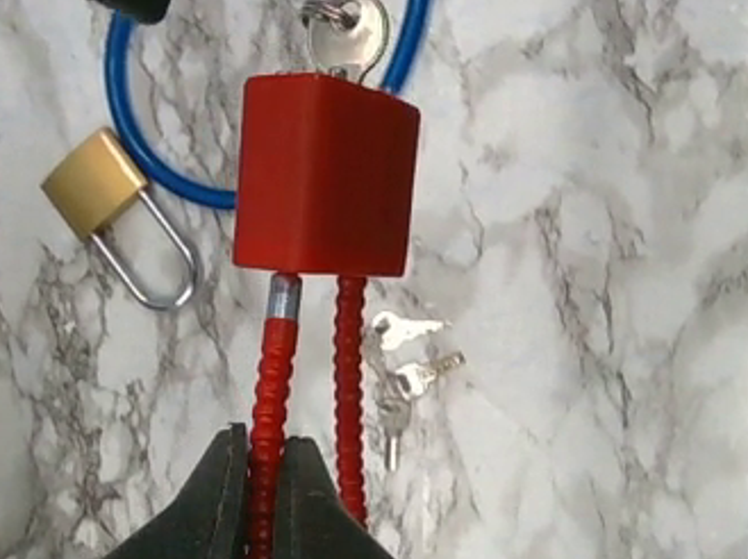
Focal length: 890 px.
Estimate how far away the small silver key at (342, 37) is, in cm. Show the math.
True span: about 4.7 cm
Endpoints: (310, 44), (390, 27)
Apparent span = sqrt((390 - 310)^2 + (44 - 27)^2) = 82 px
Depth = focal length * true span / apparent span = 890 * 4.7 / 82 = 51.0 cm
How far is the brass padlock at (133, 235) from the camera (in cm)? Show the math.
True span: about 11.4 cm
Endpoints: (71, 153), (185, 303)
Apparent span = sqrt((185 - 71)^2 + (303 - 153)^2) = 188 px
Depth = focal length * true span / apparent span = 890 * 11.4 / 188 = 54.0 cm
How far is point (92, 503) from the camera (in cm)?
56.3
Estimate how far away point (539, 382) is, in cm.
48.7
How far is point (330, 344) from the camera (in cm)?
51.6
